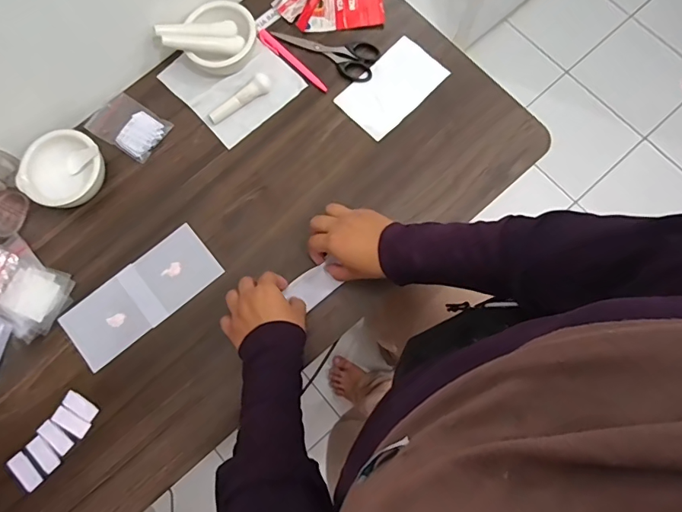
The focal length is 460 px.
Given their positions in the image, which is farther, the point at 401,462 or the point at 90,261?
the point at 90,261

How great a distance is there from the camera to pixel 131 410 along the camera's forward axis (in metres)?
0.527

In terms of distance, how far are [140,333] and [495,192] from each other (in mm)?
471

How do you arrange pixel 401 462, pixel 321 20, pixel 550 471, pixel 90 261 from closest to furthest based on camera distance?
pixel 550 471
pixel 401 462
pixel 90 261
pixel 321 20

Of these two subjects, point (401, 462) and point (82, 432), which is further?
point (82, 432)

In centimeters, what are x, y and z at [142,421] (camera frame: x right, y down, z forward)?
(-23.1, 19.2, 52.4)

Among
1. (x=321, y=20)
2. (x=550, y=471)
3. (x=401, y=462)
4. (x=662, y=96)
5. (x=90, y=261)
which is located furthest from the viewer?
(x=662, y=96)

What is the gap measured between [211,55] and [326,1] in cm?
18.7

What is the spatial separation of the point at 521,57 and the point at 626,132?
0.402 metres

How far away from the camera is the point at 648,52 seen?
147.0 centimetres

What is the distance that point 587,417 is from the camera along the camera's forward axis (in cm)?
20.1

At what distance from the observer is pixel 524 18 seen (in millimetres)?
1474

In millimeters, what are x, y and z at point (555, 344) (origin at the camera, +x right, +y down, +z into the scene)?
(98, 40, 218)

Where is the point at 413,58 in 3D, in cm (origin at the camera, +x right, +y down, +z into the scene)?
(9.7, -26.7, 61.2)

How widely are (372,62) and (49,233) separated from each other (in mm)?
483

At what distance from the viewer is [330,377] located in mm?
1256

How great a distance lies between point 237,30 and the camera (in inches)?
23.59

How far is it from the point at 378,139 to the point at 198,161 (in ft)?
0.793

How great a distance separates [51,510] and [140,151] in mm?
442

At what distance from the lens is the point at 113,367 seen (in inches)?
21.31

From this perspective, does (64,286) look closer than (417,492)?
No

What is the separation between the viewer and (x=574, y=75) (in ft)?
4.817

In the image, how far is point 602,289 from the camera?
361mm
